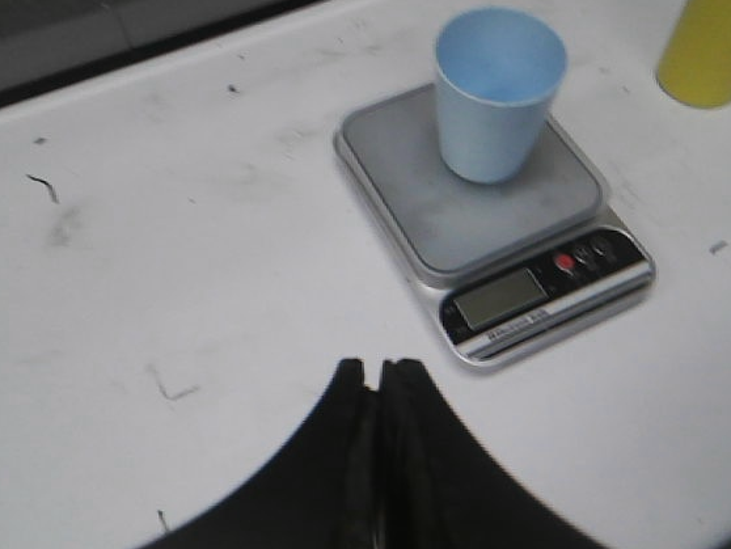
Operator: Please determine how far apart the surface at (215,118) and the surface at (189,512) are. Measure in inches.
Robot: 11in.
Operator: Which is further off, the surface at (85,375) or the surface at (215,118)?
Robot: The surface at (215,118).
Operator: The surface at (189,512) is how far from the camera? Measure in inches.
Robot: 14in.
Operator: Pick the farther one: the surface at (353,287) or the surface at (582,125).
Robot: The surface at (582,125).
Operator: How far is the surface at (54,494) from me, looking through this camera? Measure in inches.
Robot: 14in.
